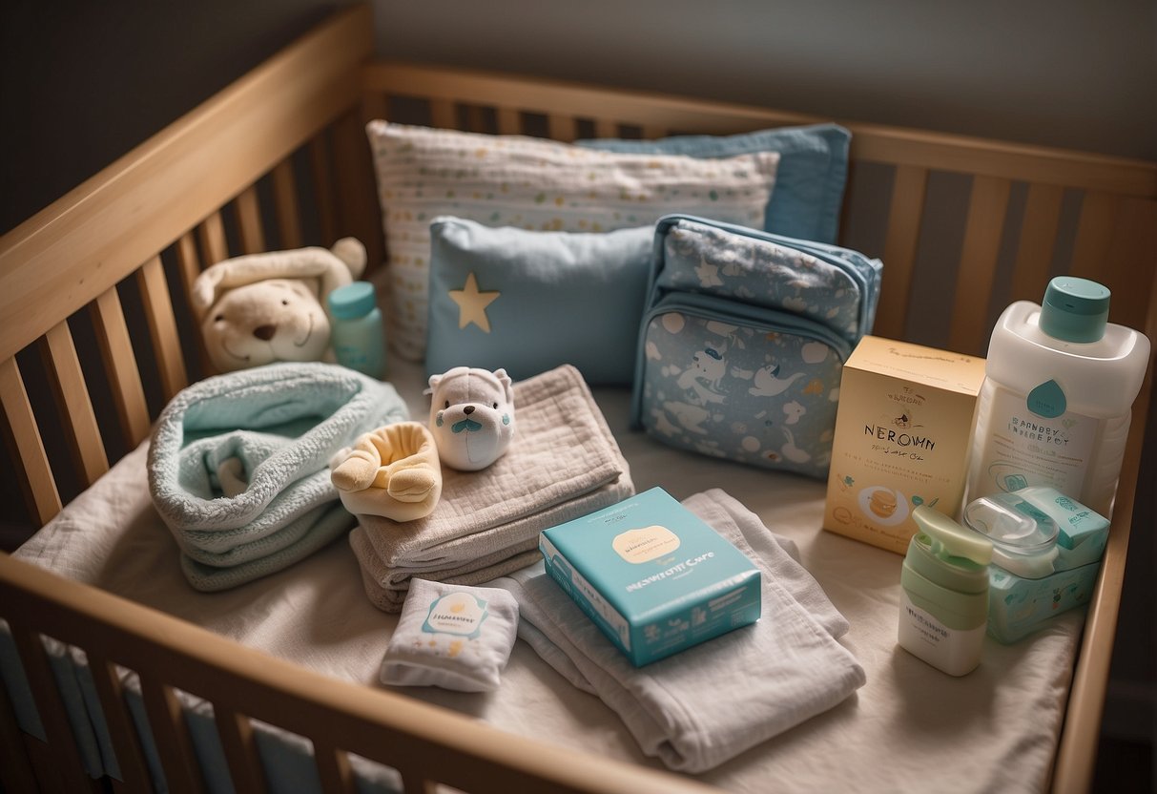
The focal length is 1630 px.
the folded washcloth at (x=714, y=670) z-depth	1.24m.
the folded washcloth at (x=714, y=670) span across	0.21m.
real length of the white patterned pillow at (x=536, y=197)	0.39m.
